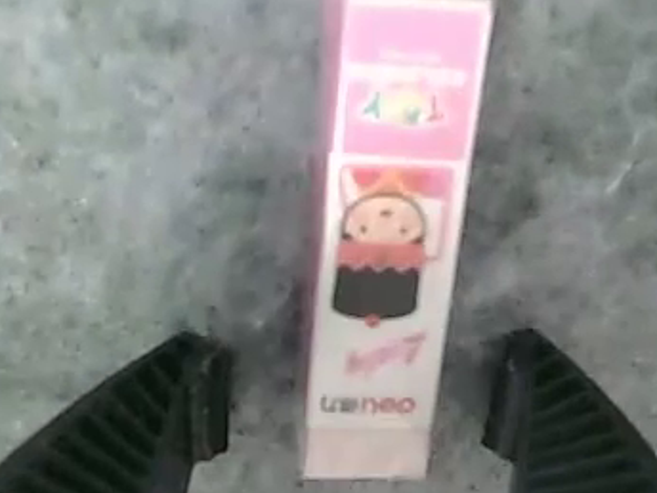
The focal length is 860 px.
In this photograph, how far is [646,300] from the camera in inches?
4.94

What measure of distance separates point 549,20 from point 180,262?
57 millimetres

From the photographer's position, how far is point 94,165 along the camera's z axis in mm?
110

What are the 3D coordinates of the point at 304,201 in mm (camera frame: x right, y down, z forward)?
(-3, -6, 117)

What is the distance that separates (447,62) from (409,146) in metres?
0.010

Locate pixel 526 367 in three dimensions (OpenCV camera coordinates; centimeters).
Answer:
(2.7, 1.7, 11.9)

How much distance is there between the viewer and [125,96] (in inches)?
4.19

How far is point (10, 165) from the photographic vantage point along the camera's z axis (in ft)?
0.356

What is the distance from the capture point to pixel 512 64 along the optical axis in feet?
0.362

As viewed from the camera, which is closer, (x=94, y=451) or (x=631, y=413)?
(x=94, y=451)

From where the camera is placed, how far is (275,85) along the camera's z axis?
0.108 metres

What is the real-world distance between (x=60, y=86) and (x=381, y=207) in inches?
1.67

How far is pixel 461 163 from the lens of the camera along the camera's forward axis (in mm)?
101

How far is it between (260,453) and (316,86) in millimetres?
56

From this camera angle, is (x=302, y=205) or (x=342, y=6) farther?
(x=302, y=205)

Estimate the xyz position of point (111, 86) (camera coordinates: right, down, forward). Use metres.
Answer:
(-0.027, -0.020, 0.106)

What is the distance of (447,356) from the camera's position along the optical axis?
0.128 metres

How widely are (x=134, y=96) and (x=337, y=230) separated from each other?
0.031 m

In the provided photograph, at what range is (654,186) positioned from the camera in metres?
0.118

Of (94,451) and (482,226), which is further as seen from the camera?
(482,226)
